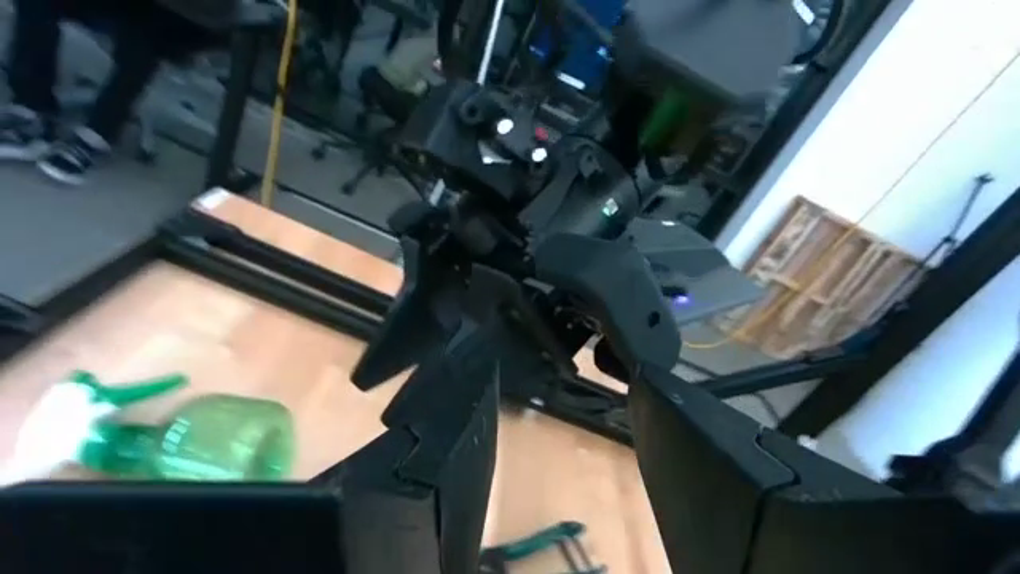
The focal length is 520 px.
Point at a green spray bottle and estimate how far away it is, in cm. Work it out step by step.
Pixel: (225, 437)
Endpoints: (20, 428), (291, 425)
Size in the image = sqrt((291 - 20)^2 + (428 - 425)^2) = 271 px
Real size: about 17.7 cm
Distance from the camera = focal length * real size / size in the image = 520 * 17.7 / 271 = 34.0 cm
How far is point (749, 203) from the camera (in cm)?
334.5
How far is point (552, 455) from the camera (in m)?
0.55
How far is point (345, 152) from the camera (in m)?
3.05
